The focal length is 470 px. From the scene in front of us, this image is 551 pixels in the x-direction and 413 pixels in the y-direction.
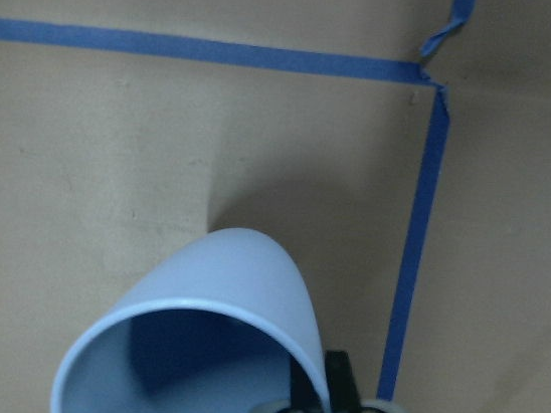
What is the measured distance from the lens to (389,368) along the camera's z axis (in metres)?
0.27

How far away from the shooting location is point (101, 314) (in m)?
0.27

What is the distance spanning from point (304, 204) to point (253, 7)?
0.325 ft

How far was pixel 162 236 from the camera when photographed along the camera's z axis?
253mm

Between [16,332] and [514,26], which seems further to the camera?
[16,332]

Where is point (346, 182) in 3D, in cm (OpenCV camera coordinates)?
(3.7, -1.3, 24.0)

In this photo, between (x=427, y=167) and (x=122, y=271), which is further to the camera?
(x=122, y=271)

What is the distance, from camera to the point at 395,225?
24.6 centimetres

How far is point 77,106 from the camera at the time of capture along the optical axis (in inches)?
9.23

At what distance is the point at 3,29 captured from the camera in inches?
8.87

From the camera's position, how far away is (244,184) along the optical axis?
24.2 centimetres

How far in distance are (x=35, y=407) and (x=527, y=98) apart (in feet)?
1.08

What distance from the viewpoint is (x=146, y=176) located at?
0.799ft

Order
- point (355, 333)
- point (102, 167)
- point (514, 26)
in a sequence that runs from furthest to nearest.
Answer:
point (355, 333)
point (102, 167)
point (514, 26)

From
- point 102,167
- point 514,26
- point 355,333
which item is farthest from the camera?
point 355,333

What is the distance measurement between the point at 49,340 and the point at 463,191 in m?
0.25

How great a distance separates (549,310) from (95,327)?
0.24 m

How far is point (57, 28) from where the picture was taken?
0.22m

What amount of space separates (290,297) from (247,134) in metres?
0.10

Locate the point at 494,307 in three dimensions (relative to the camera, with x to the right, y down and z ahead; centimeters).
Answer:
(12.3, 5.7, 25.7)

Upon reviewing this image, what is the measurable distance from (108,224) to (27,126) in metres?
0.06

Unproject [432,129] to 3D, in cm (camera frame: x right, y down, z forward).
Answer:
(7.9, -3.9, 23.1)
